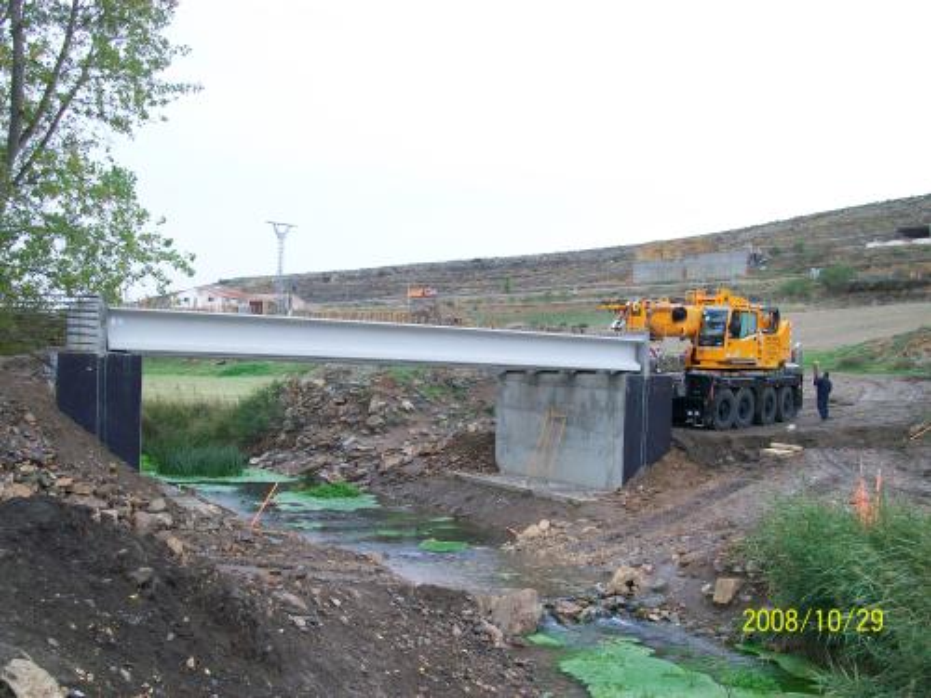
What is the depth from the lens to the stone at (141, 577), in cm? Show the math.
Opposite edges: (128, 576), (155, 576)
Real size parallel to the image plane ≈ 19.6 cm
Apparent size = 155 - 128 = 27 px
Focal length ≈ 1010 px
Depth = focal length * real size / apparent size = 1010 * 19.6 / 27 = 733.2 cm
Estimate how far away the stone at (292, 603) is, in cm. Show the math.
Opposite edges: (282, 591), (306, 615)
Real size parallel to the image plane ≈ 32.0 cm
Apparent size = sqrt((306 - 282)^2 + (615 - 591)^2) = 34 px
Depth = focal length * real size / apparent size = 1010 * 32.0 / 34 = 950.6 cm
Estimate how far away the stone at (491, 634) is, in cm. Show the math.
Opposite edges: (482, 620), (504, 647)
Real size parallel to the image plane ≈ 39.1 cm
Apparent size = sqrt((504 - 482)^2 + (647 - 620)^2) = 35 px
Depth = focal length * real size / apparent size = 1010 * 39.1 / 35 = 1128.3 cm
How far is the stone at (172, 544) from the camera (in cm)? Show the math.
Opposite edges: (159, 531), (184, 555)
Real size parallel to the image plane ≈ 31.9 cm
Apparent size = sqrt((184 - 159)^2 + (555 - 531)^2) = 35 px
Depth = focal length * real size / apparent size = 1010 * 31.9 / 35 = 920.5 cm
